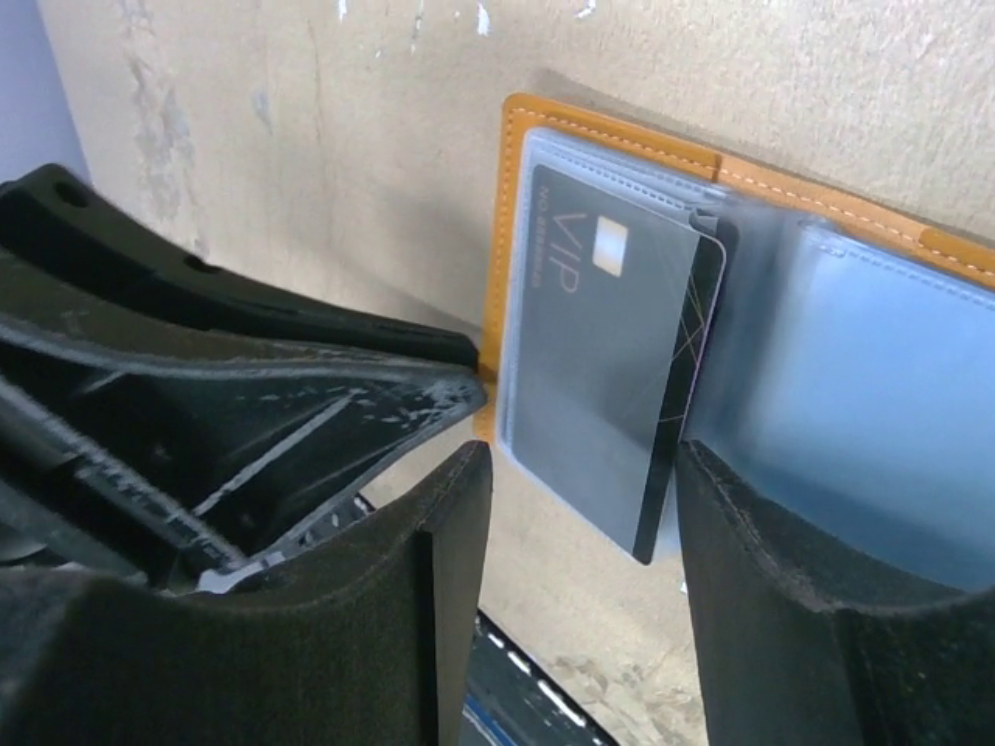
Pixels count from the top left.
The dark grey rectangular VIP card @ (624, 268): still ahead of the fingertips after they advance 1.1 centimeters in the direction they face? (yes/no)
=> Yes
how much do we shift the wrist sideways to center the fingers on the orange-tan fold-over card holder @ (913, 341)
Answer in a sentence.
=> To be in line with the orange-tan fold-over card holder @ (913, 341), the fingertips should slide 55 millimeters right.
